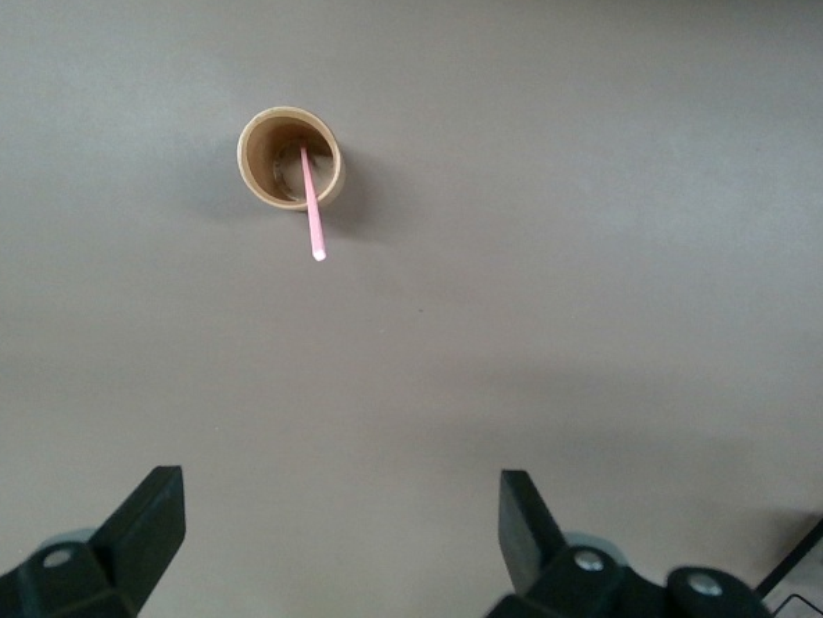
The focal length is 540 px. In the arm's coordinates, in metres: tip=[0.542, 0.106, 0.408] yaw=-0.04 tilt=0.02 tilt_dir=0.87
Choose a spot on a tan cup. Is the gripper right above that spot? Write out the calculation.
Tan cup: at (272, 138)
Where the gripper would land: (362, 306)
Offset right in the image ~ -0.078 m
Offset up in the image ~ 0.162 m
Image right, in the arm's axes = (cos(yaw), sin(yaw)) = (cos(-0.04), sin(-0.04)) = (0.999, -0.040)
Image up, in the arm's axes = (-sin(yaw), cos(yaw)) = (0.040, 0.999)
Move = offset right * image right + offset up * image up = -0.078 * (0.999, -0.040) + 0.162 * (0.040, 0.999) = (-0.071, 0.165) m
Goal = tip + move = (0.542, 0.106) + (-0.071, 0.165) = (0.471, 0.271) m
Distance to move = sqrt((-0.071)**2 + 0.165**2) = 0.180 m
Lined up (within 0.02 m)? 0.180 >= 0.02, so no
